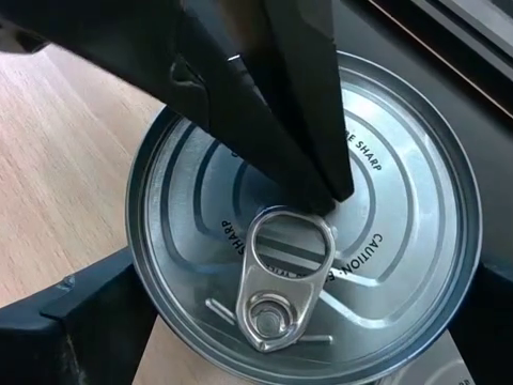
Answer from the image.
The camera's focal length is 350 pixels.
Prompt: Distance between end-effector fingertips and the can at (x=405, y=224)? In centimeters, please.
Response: Approximately 3.4 cm

